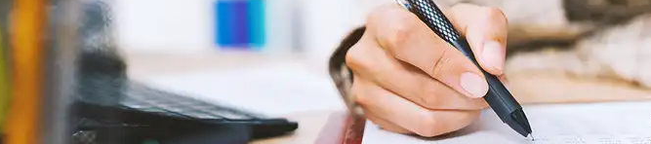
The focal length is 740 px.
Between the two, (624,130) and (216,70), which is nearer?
(624,130)

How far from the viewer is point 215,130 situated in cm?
31

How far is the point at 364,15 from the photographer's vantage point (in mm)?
619

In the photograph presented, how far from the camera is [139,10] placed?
1.18 metres

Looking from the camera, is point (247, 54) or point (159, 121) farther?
point (247, 54)

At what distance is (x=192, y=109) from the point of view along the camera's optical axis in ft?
1.10

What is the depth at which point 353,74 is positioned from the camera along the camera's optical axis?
1.36 feet

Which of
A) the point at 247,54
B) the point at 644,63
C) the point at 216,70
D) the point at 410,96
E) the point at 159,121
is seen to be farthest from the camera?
the point at 247,54

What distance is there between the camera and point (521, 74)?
60 cm

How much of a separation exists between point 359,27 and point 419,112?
82 mm

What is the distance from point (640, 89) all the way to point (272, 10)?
707 mm

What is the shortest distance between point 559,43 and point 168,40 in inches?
28.8

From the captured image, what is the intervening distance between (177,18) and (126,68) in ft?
3.13

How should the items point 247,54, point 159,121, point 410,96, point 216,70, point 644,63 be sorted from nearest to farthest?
point 159,121 < point 410,96 < point 644,63 < point 216,70 < point 247,54

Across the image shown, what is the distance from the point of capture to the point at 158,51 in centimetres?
110

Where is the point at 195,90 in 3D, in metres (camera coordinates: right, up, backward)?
(-0.10, -0.01, -0.59)

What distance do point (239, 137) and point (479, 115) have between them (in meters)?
0.12

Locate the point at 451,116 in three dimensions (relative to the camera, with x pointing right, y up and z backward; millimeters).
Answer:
(59, -21, -343)

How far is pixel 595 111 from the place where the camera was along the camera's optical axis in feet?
1.29

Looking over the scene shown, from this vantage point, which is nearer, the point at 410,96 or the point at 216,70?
the point at 410,96

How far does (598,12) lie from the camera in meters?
0.59

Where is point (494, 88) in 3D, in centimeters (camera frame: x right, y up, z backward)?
(7, -1, -31)

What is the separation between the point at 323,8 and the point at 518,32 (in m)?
0.28
